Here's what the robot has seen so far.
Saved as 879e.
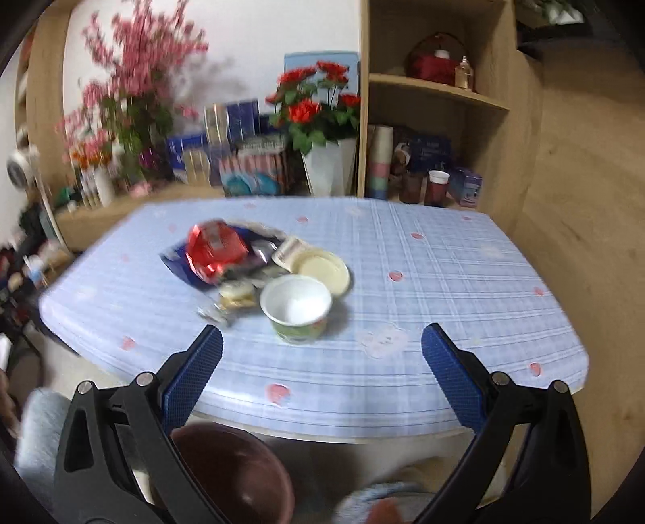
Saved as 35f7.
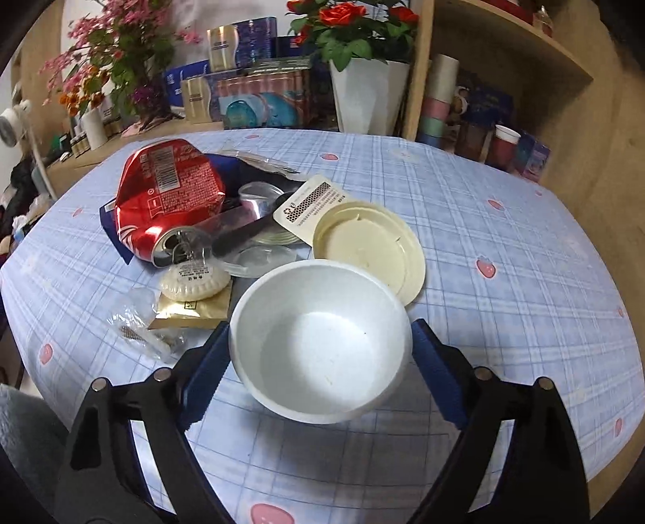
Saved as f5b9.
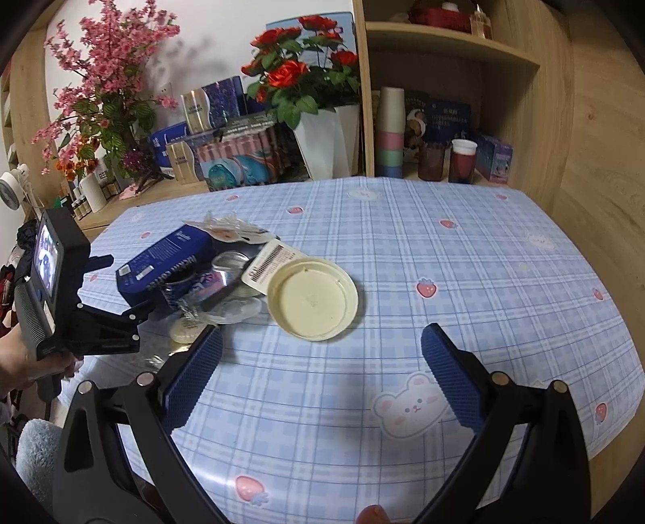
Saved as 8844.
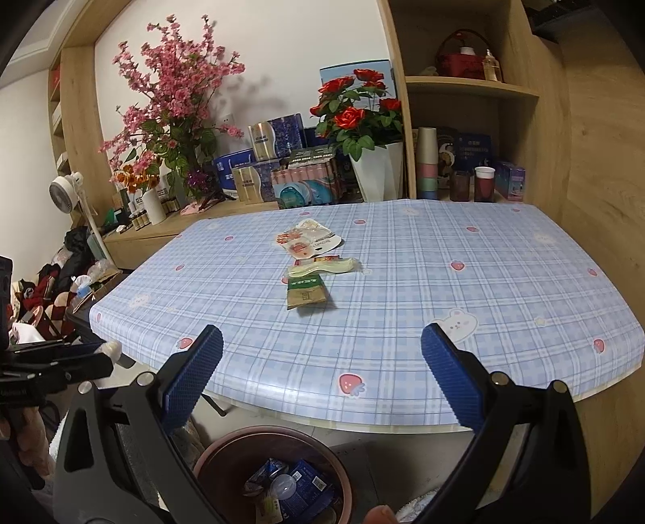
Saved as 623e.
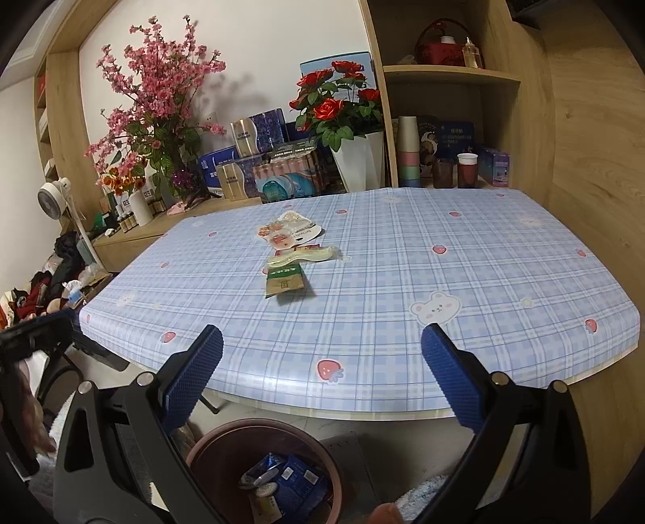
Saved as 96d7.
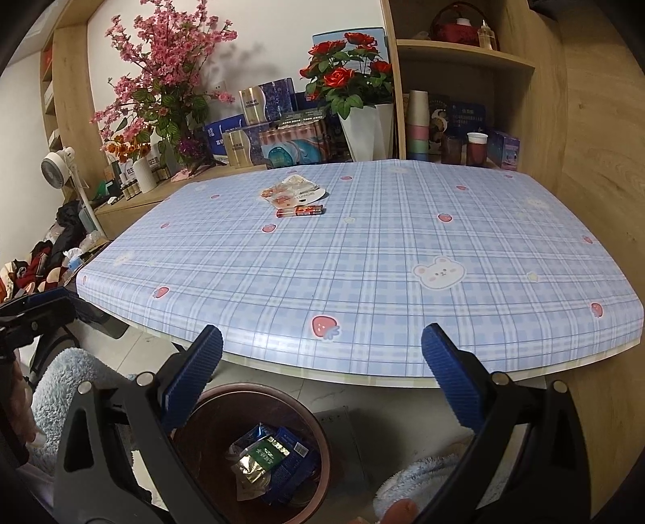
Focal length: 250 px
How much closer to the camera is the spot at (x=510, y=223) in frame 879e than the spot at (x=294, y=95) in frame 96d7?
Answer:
16.1 cm.
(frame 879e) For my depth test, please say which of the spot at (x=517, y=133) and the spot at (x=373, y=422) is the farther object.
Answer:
The spot at (x=517, y=133).
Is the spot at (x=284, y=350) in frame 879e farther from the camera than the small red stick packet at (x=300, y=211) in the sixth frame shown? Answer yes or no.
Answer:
No.
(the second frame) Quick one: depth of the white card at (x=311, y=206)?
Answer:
20.7 cm.
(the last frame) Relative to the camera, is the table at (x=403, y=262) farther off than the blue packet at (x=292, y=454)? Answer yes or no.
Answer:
No.
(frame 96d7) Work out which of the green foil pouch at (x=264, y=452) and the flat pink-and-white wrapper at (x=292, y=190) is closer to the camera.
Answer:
The green foil pouch.
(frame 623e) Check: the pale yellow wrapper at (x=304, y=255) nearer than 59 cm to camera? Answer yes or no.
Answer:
Yes.
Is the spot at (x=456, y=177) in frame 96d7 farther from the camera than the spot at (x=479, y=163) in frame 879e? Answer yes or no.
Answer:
No.
